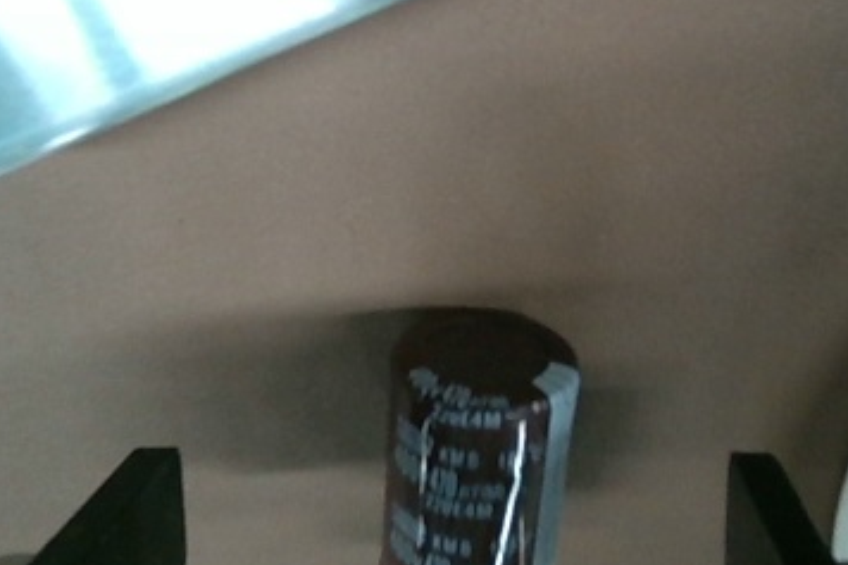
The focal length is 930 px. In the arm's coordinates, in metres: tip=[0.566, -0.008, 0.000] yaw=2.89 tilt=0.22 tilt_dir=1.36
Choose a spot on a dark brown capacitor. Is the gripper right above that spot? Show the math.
Dark brown capacitor: pixel (470, 475)
Spot straight below the gripper: (454, 502)
Error right in the picture ≈ 0.004 m
Error up in the picture ≈ 0.021 m
Picture right, in the arm's axes = (cos(yaw), sin(yaw)) = (cos(2.89), sin(2.89)) = (-0.969, 0.249)
Picture up, in the arm's axes = (-sin(yaw), cos(yaw)) = (-0.249, -0.969)
Move = error right × picture right + error up × picture up = 0.004 × (-0.969, 0.249) + 0.021 × (-0.249, -0.969) = (-0.009, -0.019) m
Goal = tip + move = (0.566, -0.008) + (-0.009, -0.019) = (0.557, -0.027) m
Distance to move = √((-0.009)² + (-0.019)²) = 0.021 m
Lined up (within 0.02 m)? 0.021 ≥ 0.02, so no
